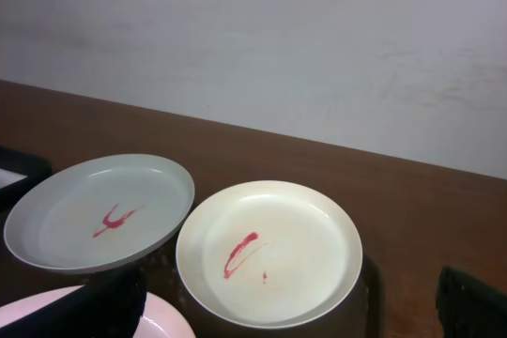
Q1. What is the distance that the fingertips are from the pale green plate seen at (95, 211)? Use a full sentence.
A1. From the fingertips, the distance to the pale green plate seen at (95, 211) comes to 13.8 inches.

